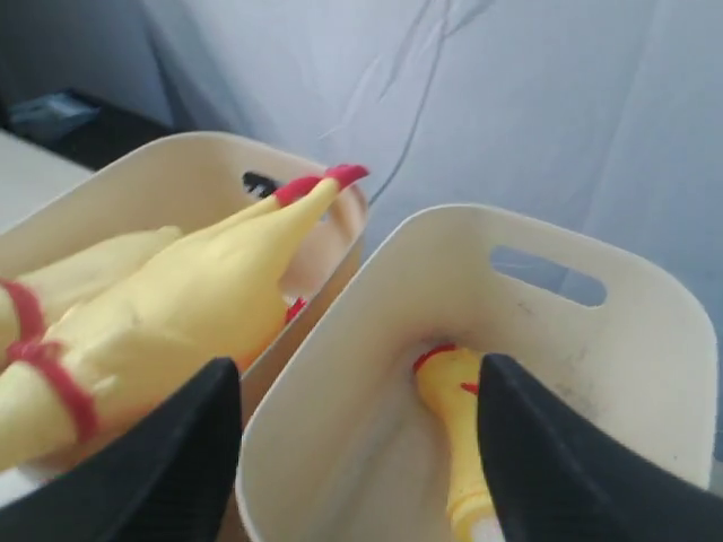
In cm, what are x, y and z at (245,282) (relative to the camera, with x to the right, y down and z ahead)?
(-5.4, 1.7, 26.5)

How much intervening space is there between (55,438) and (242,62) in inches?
18.89

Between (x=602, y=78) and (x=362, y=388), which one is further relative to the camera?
(x=602, y=78)

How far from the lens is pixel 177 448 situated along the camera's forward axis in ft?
0.268

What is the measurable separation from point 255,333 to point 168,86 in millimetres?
796

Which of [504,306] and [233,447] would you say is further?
[504,306]

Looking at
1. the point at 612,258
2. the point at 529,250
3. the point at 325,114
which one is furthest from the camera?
the point at 325,114

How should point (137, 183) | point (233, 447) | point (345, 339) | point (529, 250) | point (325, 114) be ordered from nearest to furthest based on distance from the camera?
1. point (233, 447)
2. point (345, 339)
3. point (529, 250)
4. point (137, 183)
5. point (325, 114)

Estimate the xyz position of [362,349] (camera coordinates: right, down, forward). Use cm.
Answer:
(0.1, 6.1, 33.0)

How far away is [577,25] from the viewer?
392 millimetres

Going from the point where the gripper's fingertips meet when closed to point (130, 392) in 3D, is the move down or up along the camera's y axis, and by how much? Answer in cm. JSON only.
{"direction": "down", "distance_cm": 2.4}

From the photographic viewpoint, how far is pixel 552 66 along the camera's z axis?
0.418 m

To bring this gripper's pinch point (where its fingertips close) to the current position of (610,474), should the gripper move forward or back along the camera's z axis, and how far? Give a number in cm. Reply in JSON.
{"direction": "back", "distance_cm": 4.8}

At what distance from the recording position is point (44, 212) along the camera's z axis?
0.345m

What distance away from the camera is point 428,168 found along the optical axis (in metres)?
0.540

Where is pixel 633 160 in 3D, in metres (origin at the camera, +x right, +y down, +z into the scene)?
(0.207, -0.066, 0.425)

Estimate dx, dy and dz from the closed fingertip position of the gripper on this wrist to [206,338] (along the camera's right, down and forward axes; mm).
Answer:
(-69, 6, 126)

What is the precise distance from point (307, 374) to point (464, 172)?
0.989ft

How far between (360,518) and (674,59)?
35.8cm

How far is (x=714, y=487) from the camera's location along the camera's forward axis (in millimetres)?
375

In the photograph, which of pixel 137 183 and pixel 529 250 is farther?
pixel 137 183

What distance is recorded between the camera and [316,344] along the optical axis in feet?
0.922

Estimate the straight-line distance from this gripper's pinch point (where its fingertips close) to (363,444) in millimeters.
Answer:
274

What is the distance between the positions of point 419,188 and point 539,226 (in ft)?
0.729

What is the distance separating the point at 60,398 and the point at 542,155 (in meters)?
0.389

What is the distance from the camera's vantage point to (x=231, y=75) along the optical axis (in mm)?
630

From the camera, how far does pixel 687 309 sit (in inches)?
11.82
